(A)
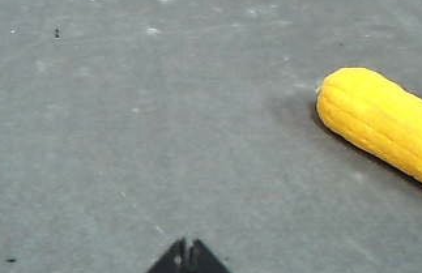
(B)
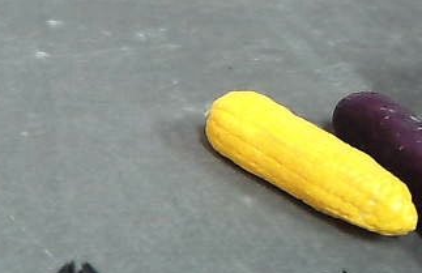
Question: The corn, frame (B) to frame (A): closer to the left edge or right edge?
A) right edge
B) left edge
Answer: A) right edge

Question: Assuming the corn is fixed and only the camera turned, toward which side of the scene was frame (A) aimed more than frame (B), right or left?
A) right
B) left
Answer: B) left

